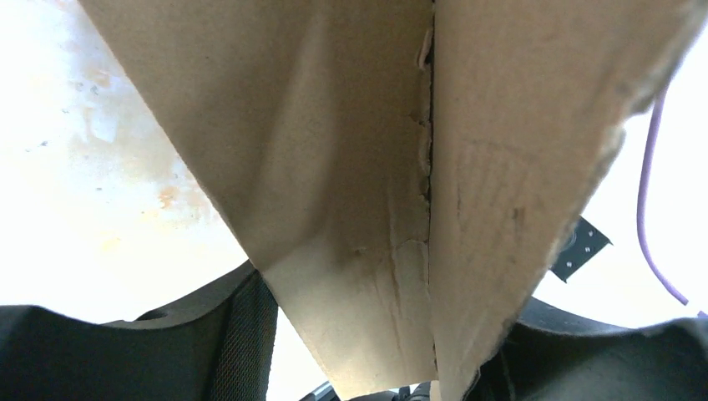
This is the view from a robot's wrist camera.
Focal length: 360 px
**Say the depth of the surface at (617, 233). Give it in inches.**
roughly 23 in

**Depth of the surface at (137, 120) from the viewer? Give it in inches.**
roughly 9 in

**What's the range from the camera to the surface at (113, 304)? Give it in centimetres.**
roughly 21 cm

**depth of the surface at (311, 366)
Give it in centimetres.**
roughly 40 cm

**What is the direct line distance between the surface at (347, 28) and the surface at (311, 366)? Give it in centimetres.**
roughly 40 cm

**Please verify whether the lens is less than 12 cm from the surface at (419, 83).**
yep

